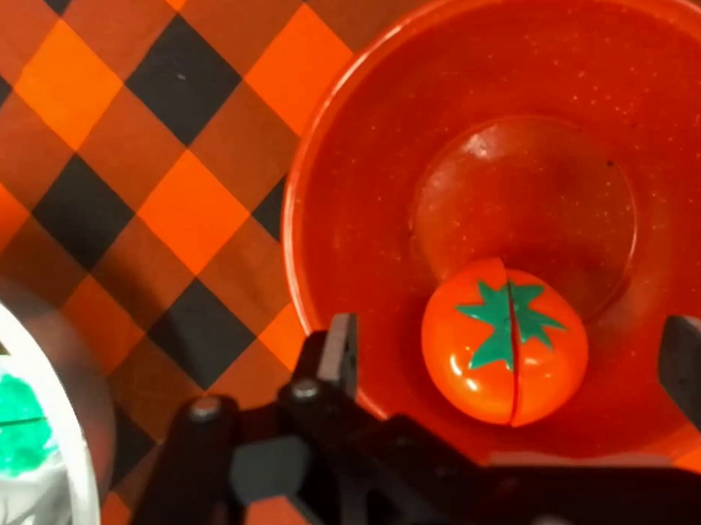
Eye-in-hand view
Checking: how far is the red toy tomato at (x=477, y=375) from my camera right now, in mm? Approximately 187 mm
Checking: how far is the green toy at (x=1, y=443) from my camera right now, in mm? Approximately 237 mm
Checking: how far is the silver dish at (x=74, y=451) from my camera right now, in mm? Approximately 192 mm
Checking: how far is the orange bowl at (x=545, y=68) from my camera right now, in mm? Approximately 198 mm
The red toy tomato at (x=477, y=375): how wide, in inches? Approximately 2 in
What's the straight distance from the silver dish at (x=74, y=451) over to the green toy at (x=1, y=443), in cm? Approximately 7 cm
